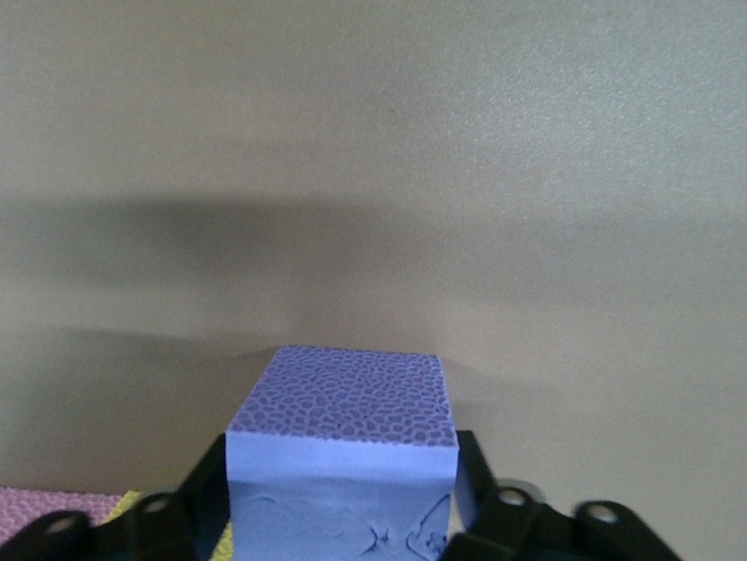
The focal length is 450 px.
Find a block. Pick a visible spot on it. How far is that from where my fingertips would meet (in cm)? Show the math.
Where the fingertips would meet: at (346, 447), depth: about 16.4 cm
Block: at (343, 449), depth: about 11.6 cm
Forward = object depth - fingertip depth = 11.6 - 16.4 = -4.8 cm
Right of the fingertips: about 0.2 cm
Down from the fingertips: about -1.7 cm
Straight-line distance = sqrt(forward^2 + right^2 + down^2) = sqrt((-4.8)^2 + 0.2^2 + (-1.7)^2) = 5.1 cm
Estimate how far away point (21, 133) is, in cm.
15.5
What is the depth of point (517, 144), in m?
0.149
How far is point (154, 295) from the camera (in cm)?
16.5
